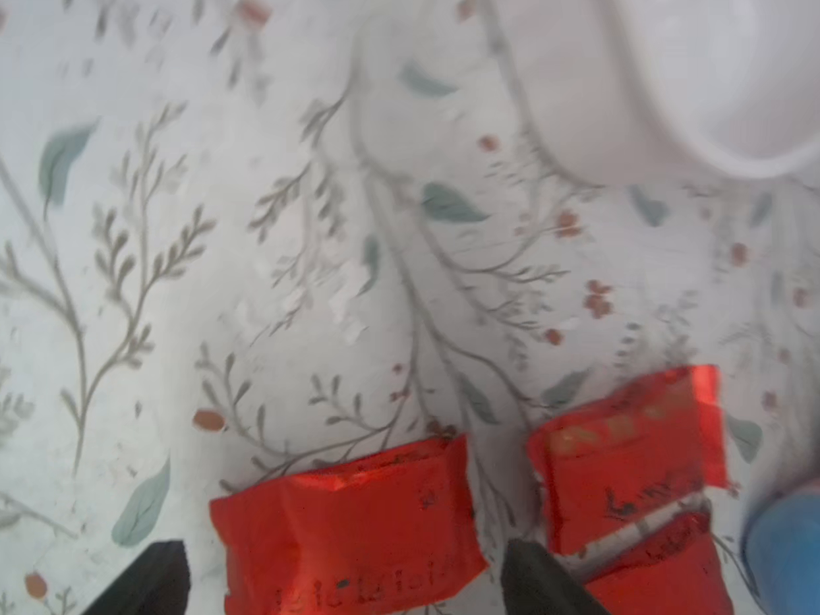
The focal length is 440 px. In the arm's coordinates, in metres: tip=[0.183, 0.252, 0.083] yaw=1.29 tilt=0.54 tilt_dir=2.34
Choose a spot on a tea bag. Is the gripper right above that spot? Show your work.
Tea bag: at (332, 519)
Going straight down, the gripper lands at: (297, 475)
Error right in the picture ≈ 0.013 m
Error up in the picture ≈ -0.015 m
Picture right, in the arm's axes = (cos(yaw), sin(yaw)) = (cos(1.29), sin(1.29)) = (0.277, 0.961)
Picture up, in the arm's axes = (-sin(yaw), cos(yaw)) = (-0.961, 0.277)
Move = error right * picture right + error up * picture up = 0.013 * (0.277, 0.961) + (-0.015) * (-0.961, 0.277) = (0.018, 0.008) m
Target = tip + move = (0.183, 0.252) + (0.018, 0.008) = (0.201, 0.260) m
Length of the move = sqrt(0.018^2 + 0.008^2) = 0.01970 m
Lined up (within 0.02 m)? 0.01970 < 0.02, so yes
